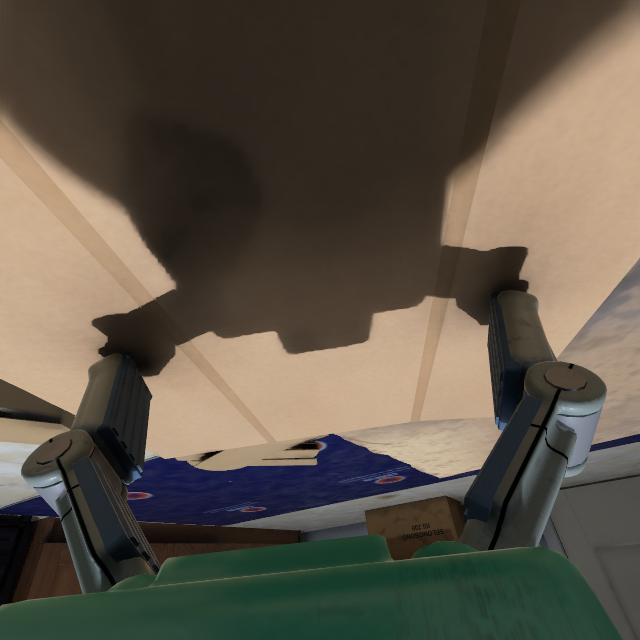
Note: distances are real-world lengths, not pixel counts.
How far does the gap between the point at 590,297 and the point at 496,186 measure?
66 mm

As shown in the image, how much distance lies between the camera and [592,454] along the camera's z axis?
44.00 inches

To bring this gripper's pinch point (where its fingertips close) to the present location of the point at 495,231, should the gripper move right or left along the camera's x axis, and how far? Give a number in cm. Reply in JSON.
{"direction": "right", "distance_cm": 5.3}

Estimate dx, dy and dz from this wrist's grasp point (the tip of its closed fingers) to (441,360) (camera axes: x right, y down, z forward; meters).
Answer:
(0.059, 0.008, 0.030)

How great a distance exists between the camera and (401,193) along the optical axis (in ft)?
0.28

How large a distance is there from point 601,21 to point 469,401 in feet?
0.56

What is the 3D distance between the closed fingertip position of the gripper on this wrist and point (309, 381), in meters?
0.04

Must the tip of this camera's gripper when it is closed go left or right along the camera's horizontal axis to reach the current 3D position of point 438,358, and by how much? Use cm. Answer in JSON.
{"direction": "right", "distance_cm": 5.7}

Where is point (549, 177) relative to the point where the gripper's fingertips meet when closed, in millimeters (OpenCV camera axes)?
(59, -44, -44)

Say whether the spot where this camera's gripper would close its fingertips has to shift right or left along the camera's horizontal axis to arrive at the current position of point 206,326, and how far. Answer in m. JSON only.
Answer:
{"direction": "left", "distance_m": 0.035}

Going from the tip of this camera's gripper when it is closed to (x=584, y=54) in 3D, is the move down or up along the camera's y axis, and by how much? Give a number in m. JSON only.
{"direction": "up", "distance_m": 0.058}

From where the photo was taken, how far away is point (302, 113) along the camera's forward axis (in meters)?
0.07

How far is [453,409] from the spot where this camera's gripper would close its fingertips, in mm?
122

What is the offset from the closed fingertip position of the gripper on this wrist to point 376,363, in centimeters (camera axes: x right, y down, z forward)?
(2.9, 0.9, 2.7)

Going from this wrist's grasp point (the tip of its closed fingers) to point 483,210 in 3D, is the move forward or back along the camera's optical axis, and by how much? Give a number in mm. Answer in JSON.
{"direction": "back", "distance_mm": 36}

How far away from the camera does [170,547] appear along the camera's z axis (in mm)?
1352

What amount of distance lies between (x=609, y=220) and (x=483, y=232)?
0.106 ft

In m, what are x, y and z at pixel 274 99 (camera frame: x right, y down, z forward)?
(-0.009, -0.042, 0.065)

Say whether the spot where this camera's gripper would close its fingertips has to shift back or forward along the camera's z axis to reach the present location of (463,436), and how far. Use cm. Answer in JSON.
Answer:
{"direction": "forward", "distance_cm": 13.5}

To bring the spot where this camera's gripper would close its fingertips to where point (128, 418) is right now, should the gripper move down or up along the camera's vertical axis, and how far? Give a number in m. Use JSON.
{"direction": "down", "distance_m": 0.019}
